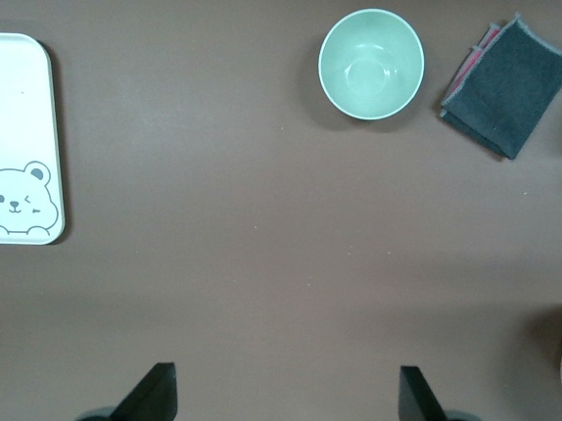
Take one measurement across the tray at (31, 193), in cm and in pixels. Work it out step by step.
True size: about 26.5 cm
Opposite edges: (32, 38), (32, 244)
Size in pixels = 244 - 38 = 206 px
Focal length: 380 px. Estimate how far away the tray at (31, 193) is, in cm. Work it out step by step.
Depth = focal length * true size / size in pixels = 380 * 26.5 / 206 = 48.9 cm
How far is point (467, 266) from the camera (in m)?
0.518
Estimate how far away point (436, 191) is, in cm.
50.2
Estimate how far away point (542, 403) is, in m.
0.549
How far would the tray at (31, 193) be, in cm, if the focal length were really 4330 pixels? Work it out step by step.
Depth = focal length * true size / size in pixels = 4330 * 26.5 / 206 = 557.0 cm
